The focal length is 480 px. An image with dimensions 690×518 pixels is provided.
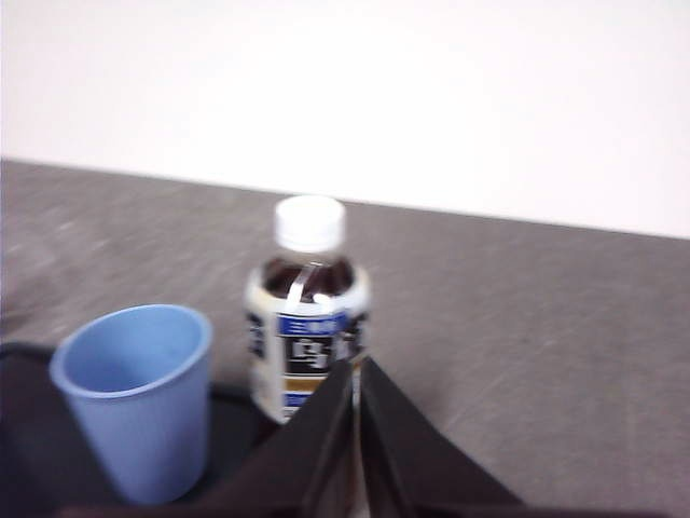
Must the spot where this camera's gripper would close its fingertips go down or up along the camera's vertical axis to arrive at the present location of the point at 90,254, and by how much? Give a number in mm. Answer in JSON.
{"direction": "up", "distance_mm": 34}

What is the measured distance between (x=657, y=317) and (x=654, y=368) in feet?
0.30

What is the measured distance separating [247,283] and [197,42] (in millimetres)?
372

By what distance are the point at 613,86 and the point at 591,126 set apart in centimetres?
5.3

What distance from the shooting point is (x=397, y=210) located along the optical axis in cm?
73.8

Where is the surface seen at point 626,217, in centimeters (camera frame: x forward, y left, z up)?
(69.0, -38.6, 5.6)

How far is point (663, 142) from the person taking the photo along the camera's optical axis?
0.63 meters

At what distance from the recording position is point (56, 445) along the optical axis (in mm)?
347

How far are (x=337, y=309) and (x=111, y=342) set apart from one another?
17.5cm

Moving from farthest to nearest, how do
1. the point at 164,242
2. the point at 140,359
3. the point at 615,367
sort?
1. the point at 164,242
2. the point at 615,367
3. the point at 140,359

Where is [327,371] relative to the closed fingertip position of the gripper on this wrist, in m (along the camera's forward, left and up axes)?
(0.112, 0.014, -0.026)

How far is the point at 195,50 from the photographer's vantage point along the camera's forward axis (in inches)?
27.22

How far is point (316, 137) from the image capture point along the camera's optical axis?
720 mm

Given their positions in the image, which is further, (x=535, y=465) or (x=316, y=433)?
(x=535, y=465)

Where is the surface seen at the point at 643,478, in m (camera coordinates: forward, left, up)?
(0.345, -0.205, -0.157)

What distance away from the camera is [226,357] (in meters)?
0.44

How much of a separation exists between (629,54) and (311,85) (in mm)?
405

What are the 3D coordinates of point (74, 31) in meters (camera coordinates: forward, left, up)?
(0.712, 0.407, 0.330)

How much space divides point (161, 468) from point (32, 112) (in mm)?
739

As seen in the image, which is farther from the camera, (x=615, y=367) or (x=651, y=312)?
(x=651, y=312)

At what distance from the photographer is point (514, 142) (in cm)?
66.9

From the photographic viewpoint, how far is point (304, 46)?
661mm

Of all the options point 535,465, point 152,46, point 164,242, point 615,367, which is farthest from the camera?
point 152,46

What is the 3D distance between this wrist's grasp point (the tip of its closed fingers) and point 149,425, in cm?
19.6

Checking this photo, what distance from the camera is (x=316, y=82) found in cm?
68.2

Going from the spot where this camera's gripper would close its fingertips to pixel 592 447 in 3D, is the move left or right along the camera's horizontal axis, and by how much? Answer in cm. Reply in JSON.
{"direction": "right", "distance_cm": 17.8}
